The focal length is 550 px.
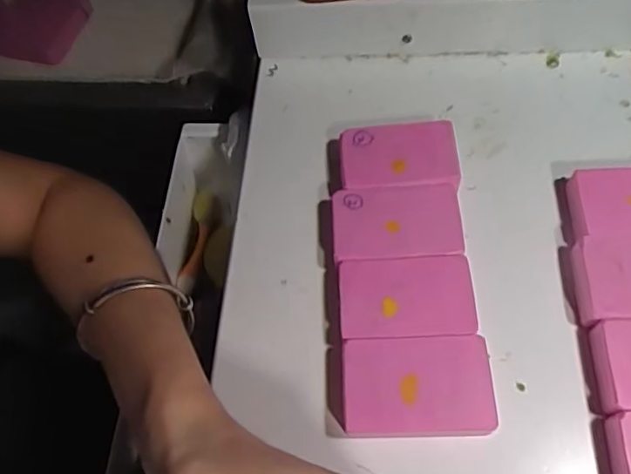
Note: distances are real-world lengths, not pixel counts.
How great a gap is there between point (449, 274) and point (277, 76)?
19.3cm

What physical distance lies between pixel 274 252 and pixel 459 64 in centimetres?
18.5

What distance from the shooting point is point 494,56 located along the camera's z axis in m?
0.378

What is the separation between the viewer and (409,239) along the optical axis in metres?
0.299

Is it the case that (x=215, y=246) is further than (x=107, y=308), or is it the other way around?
(x=215, y=246)

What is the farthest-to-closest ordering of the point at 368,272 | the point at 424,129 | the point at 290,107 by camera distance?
the point at 290,107
the point at 424,129
the point at 368,272

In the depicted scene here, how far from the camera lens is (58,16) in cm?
57.4

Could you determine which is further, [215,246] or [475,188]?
[215,246]

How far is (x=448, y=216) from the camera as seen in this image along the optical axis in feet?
1.005

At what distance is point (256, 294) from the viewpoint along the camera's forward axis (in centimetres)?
31.4

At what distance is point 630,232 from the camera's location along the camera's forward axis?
0.291 m

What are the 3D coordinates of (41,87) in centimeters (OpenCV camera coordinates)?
(-25.2, -13.7, 50.9)

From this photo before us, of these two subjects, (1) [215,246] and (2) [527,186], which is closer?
(2) [527,186]

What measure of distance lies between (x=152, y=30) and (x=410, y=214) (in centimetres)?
42.4

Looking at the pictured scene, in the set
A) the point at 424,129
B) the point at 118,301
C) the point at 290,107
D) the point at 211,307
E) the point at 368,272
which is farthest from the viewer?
the point at 211,307

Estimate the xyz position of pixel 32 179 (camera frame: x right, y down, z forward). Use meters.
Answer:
(-0.159, -0.032, 0.311)

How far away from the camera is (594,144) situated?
1.109 feet

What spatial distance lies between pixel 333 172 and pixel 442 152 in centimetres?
7.3

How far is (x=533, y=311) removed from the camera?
0.294 meters

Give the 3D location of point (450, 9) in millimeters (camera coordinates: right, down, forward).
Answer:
(86, -146, 354)

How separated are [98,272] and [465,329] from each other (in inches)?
7.40

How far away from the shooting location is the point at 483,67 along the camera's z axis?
375 mm

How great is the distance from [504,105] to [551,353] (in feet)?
0.535
